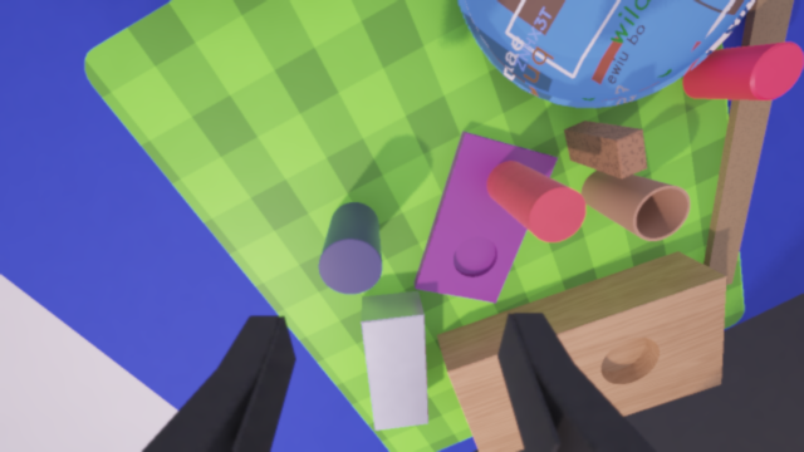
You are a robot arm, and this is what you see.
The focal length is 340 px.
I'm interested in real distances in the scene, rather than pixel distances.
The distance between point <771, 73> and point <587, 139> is 9.2 centimeters.
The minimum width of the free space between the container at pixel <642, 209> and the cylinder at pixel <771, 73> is 6.0 centimeters.
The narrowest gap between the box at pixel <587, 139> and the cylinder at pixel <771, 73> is 6.5 centimeters.
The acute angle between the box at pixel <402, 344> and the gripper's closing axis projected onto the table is 87 degrees.
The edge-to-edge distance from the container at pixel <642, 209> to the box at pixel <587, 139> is 1.3 centimeters.
